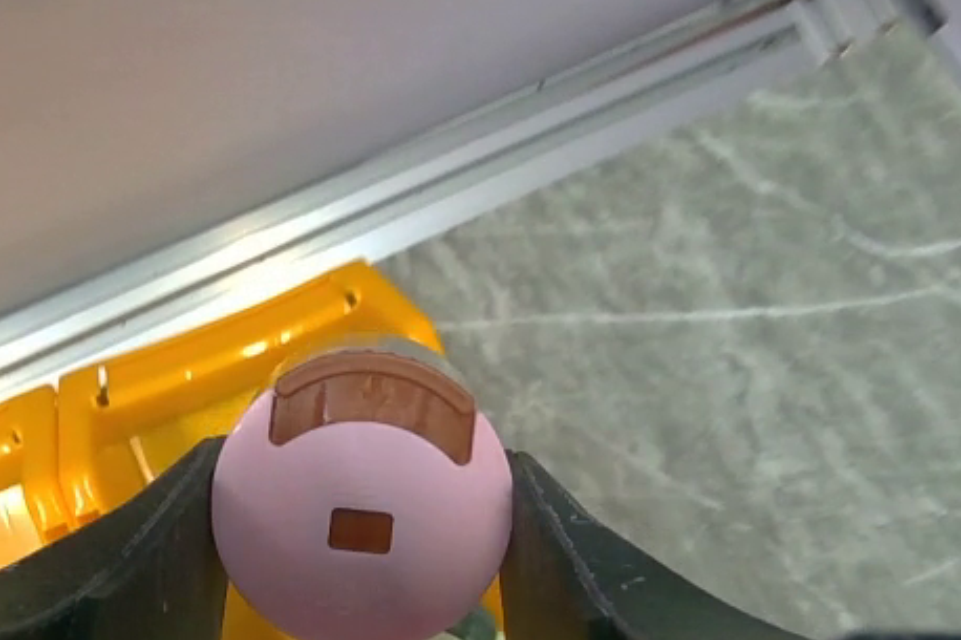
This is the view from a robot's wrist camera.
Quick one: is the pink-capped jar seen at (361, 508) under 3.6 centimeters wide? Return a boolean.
False
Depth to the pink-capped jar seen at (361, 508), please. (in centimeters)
12.4
